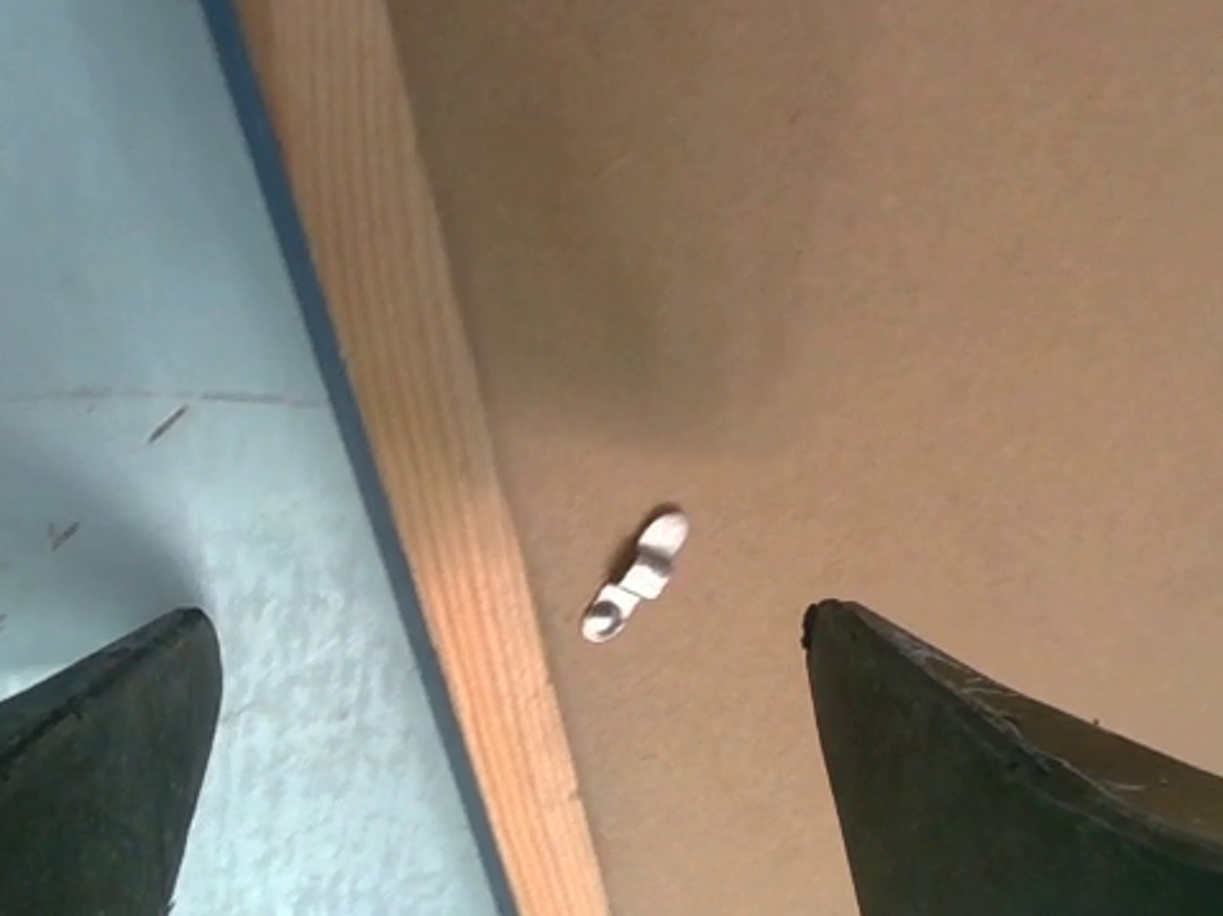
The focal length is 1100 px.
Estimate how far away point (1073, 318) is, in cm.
19.3
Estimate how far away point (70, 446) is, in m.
0.13
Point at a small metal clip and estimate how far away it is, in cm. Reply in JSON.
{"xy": [635, 587], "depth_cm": 17.8}
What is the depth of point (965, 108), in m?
0.17
